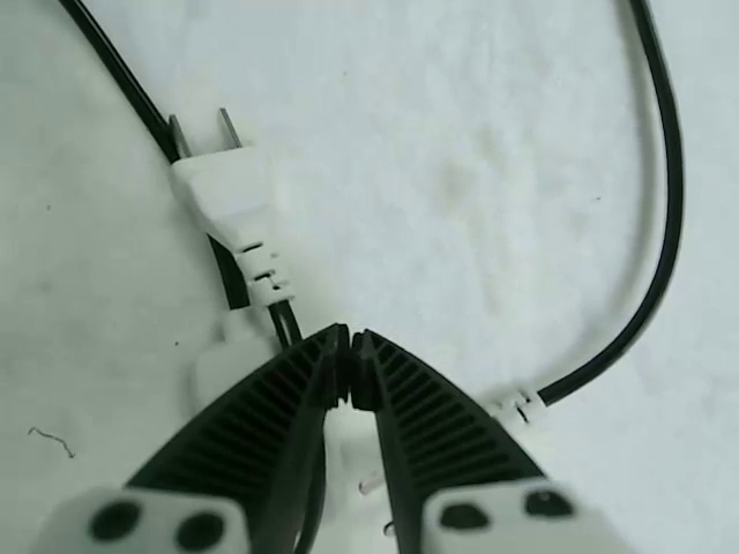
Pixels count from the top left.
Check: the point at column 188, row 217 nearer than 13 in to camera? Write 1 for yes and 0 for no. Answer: 1
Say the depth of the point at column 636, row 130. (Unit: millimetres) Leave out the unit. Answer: 150
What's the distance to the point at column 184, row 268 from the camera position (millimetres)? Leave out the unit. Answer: 148
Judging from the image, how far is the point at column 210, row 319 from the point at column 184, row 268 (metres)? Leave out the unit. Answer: 0.016
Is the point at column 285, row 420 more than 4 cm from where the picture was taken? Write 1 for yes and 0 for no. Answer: 1
